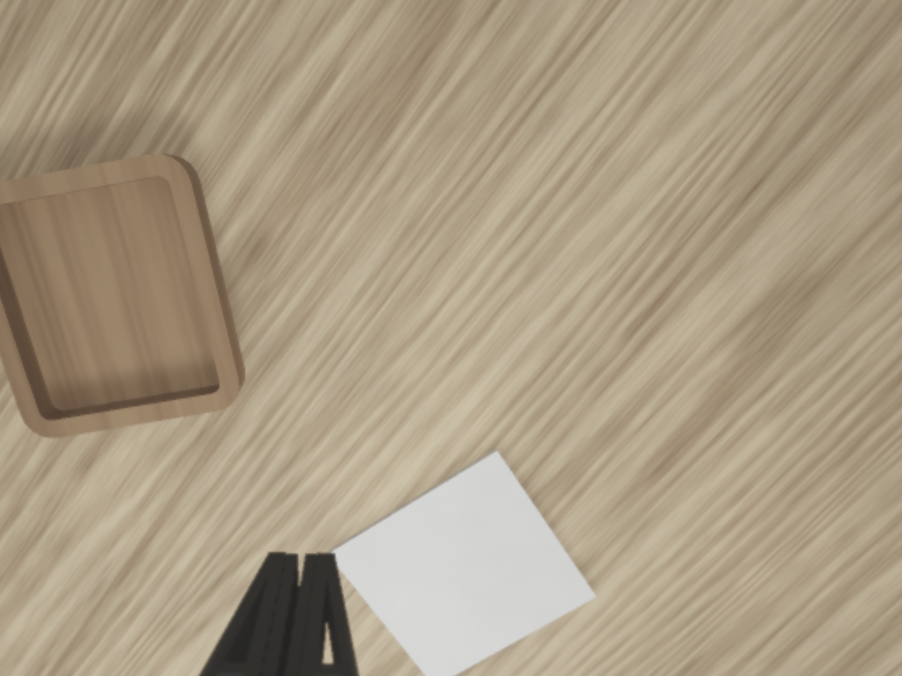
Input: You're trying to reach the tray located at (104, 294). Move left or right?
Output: The tray located at (104, 294)? left.
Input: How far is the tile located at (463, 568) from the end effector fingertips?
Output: Distance is 201 millimetres.
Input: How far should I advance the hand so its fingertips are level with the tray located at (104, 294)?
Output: 160 millimetres or so.
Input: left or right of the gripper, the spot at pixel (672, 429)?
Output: From what I can see, right.
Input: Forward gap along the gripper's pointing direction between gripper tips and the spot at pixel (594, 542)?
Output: The spot at pixel (594, 542) is 165 millimetres ahead.
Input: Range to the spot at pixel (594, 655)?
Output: About 312 millimetres from the camera.
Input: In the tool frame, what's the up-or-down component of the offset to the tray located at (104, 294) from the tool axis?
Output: The tray located at (104, 294) is 16 millimetres up.
